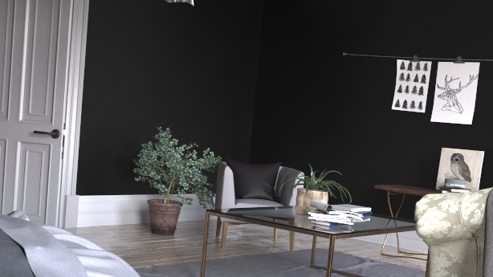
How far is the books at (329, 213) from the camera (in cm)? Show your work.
Opposite edges: (308, 213), (346, 215)
Physical span: about 26.9 cm
Apparent span = sqrt((346 - 308)^2 + (215 - 213)^2) = 38 px
Focal length: about 710 px
Distance from the camera = focal length * physical span / apparent span = 710 * 26.9 / 38 = 502.6 cm
